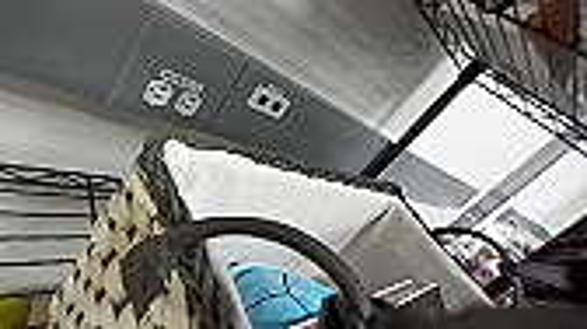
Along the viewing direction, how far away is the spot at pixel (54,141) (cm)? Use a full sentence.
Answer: From where the picture was taken, the spot at pixel (54,141) is about 40.5 cm away.
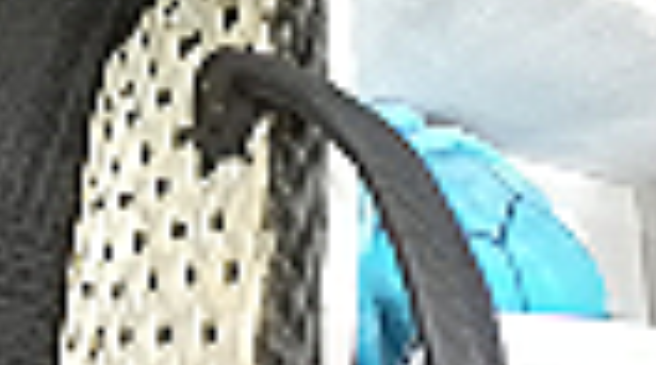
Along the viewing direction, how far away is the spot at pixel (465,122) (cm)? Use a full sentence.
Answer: From where the picture was taken, the spot at pixel (465,122) is about 36.2 cm away.
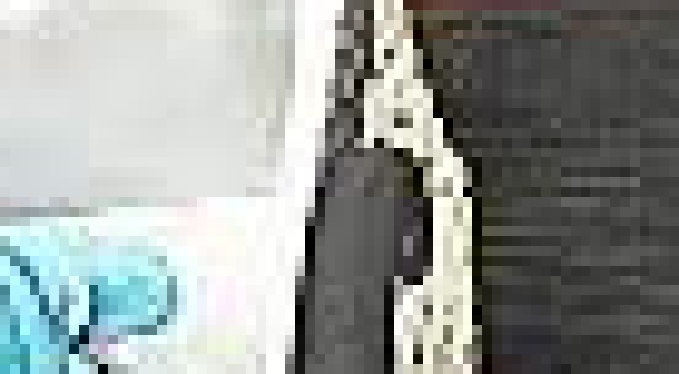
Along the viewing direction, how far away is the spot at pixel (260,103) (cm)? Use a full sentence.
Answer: From where the picture was taken, the spot at pixel (260,103) is about 27.9 cm away.
